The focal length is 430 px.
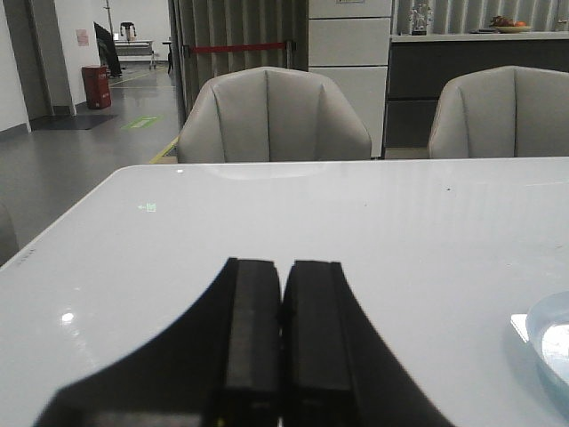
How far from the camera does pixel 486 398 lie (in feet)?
1.077

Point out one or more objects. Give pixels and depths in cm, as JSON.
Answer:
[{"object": "plate", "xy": [544, 343], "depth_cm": 38.2}]

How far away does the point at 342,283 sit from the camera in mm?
102

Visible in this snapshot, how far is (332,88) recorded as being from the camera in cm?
116.5

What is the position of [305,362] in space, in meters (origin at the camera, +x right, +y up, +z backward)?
(0.003, -0.029, -0.076)

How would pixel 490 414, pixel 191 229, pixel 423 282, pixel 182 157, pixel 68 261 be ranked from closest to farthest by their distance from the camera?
pixel 490 414 < pixel 423 282 < pixel 68 261 < pixel 191 229 < pixel 182 157

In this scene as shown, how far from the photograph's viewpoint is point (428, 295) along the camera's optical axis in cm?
45.4

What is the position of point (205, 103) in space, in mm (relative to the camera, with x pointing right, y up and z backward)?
(-204, 231, -1121)

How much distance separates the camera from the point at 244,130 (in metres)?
1.160

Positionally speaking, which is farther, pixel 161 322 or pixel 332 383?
pixel 161 322

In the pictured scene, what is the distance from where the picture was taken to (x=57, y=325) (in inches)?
16.62

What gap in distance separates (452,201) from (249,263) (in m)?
0.652

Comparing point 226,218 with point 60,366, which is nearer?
point 60,366

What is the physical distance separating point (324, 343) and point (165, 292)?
42.0 centimetres

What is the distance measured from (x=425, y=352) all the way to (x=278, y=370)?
0.339 m

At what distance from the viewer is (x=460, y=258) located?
0.527 meters

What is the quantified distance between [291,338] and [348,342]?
11mm

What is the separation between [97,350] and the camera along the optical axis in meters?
0.387
